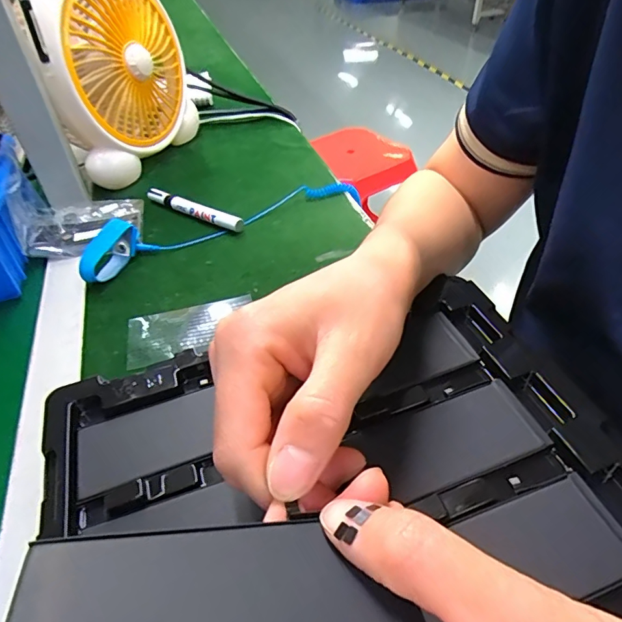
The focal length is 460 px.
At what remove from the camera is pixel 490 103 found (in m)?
0.302

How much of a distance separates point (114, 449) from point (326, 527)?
15.6 cm

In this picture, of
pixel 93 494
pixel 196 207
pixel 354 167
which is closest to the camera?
pixel 93 494

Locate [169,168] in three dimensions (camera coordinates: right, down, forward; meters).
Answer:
(-0.185, -0.186, 0.600)

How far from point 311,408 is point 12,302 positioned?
399 mm

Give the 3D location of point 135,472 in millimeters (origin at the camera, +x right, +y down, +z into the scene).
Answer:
(-90, 82, 233)

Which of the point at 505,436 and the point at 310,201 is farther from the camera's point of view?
the point at 310,201

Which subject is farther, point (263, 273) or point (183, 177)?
point (183, 177)

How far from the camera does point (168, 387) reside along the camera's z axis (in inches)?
10.40

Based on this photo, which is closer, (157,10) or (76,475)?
(76,475)

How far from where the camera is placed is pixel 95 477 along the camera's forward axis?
0.764ft

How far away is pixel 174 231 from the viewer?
49.5 cm

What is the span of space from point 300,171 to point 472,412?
42.8 cm

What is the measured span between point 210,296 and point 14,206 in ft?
0.740

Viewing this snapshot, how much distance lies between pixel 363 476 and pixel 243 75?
1106mm

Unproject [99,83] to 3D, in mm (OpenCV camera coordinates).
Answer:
(-237, -255, 513)

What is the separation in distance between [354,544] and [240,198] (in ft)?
1.561

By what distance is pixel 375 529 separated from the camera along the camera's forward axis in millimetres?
123

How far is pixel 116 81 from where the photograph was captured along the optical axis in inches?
20.99

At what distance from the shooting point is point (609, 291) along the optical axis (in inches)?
8.96

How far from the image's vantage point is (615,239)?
0.223 meters

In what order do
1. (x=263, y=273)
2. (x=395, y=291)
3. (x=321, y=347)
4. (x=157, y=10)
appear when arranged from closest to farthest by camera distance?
1. (x=321, y=347)
2. (x=395, y=291)
3. (x=263, y=273)
4. (x=157, y=10)

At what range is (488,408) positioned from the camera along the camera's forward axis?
24.9 centimetres
